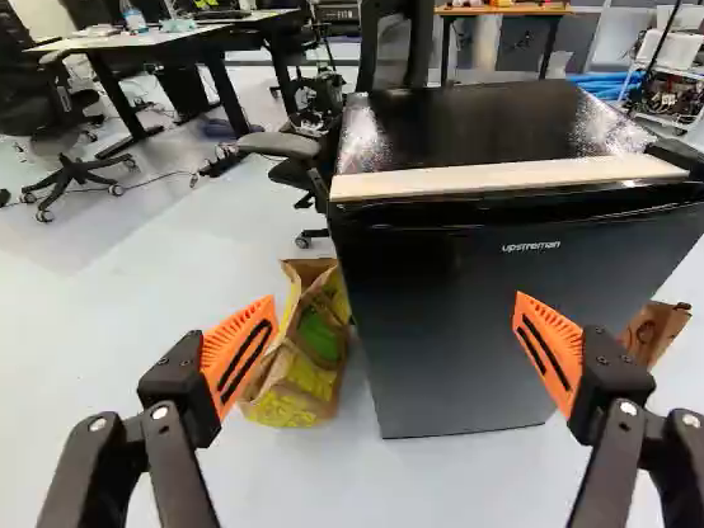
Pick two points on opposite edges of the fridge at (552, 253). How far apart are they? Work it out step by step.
Physical size ≈ 44.4 cm
Endpoints: (344, 267), (694, 244)
Size in pixels = √((694 − 344)² + (267 − 244)²) = 351 px
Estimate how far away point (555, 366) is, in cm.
13.4
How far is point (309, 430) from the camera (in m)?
0.876
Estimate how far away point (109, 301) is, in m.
1.258
